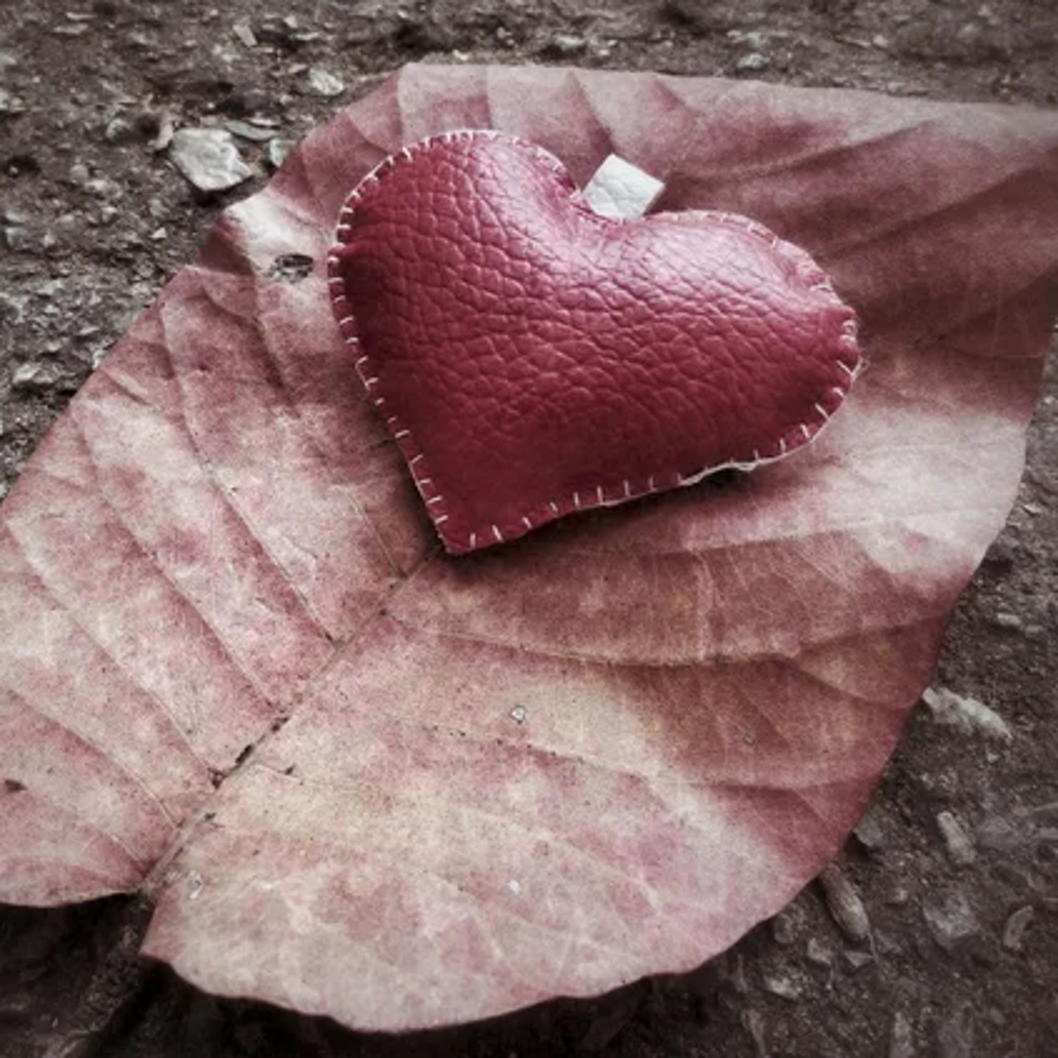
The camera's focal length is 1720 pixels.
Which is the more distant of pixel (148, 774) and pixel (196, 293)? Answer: pixel (196, 293)
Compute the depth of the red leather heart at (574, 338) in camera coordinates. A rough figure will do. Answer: approx. 23 centimetres
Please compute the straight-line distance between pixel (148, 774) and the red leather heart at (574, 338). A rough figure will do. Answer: approx. 8 centimetres
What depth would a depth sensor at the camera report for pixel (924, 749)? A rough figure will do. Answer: approx. 23 centimetres
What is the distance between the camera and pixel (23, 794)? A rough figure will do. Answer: approx. 21 centimetres
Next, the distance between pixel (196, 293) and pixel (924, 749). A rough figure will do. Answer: approx. 12 centimetres
